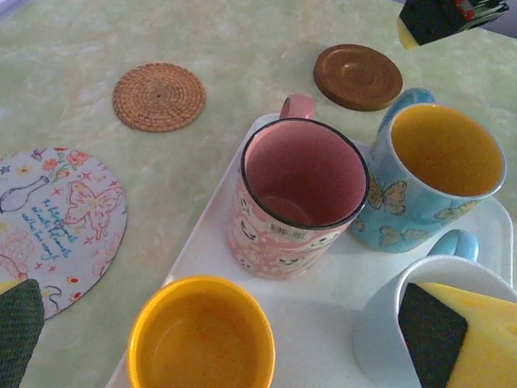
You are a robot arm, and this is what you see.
How far up or down in the gripper frame must the TCP shift to be aligned with the yellow cup located at column 201, row 335 in m? Number only. Use signs: + is up.
-0.186
Is 0.3 m more than the distance from the fingertips to the pink mug located at column 302, row 187?
yes
Is the yellow cup located at column 201, row 335 found on the right side of the jaws from the camera's view?
no
Estimate the left/right move needed to align the gripper with the woven coaster located at column 157, row 97. Answer in m. Number only. Positive means left.
+0.075
